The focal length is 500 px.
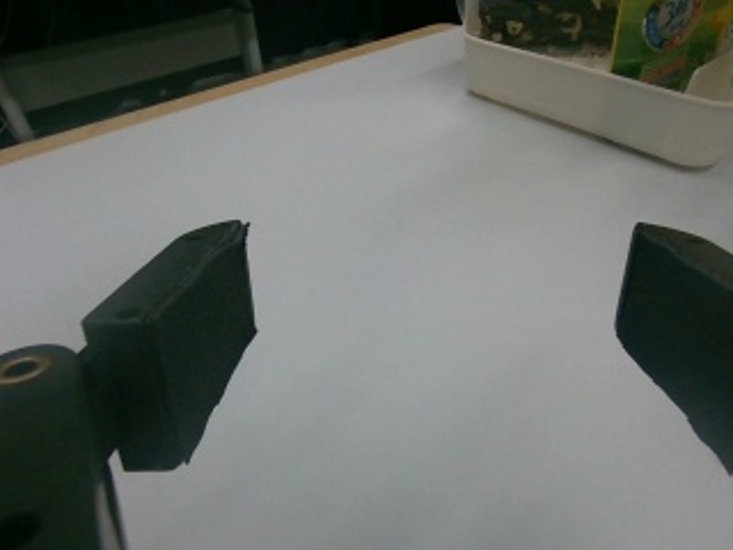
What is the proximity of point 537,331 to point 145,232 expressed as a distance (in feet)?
0.724

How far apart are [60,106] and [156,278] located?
5.982 feet

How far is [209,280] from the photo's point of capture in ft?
0.284

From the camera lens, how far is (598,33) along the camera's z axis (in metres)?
0.385

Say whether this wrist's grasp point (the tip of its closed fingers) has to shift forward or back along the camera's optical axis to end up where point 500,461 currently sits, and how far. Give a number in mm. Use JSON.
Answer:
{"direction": "forward", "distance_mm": 70}

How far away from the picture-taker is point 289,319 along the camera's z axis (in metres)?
0.235

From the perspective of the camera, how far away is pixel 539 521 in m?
0.160

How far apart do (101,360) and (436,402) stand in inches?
5.75

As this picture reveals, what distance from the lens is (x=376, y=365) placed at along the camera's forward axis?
213 mm

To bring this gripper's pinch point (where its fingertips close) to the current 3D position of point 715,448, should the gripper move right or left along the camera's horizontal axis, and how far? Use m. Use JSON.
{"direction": "right", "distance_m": 0.044}

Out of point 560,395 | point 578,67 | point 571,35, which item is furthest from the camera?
point 571,35

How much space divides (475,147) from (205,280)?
311 millimetres

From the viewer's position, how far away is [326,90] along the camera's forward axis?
45.1cm

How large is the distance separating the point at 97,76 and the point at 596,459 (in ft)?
5.819

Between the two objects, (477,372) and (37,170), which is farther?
(37,170)

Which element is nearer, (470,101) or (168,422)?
(168,422)

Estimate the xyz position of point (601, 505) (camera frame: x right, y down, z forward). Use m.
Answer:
(0.080, 0.079, 0.163)

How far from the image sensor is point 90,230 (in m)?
0.297

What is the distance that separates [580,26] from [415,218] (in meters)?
0.236

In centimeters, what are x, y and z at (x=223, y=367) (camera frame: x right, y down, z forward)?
(-2.6, 1.7, 9.2)

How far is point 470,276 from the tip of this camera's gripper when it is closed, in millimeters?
153

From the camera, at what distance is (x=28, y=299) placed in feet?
0.831

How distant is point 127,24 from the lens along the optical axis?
1797mm

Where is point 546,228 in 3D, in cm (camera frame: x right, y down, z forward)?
(10.5, -2.7, 28.4)

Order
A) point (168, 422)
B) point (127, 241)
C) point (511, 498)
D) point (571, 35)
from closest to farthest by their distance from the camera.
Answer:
point (168, 422) < point (511, 498) < point (127, 241) < point (571, 35)

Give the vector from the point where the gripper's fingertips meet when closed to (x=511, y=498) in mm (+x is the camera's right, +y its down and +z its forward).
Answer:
(37, 81, 59)

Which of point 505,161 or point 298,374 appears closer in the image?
point 298,374
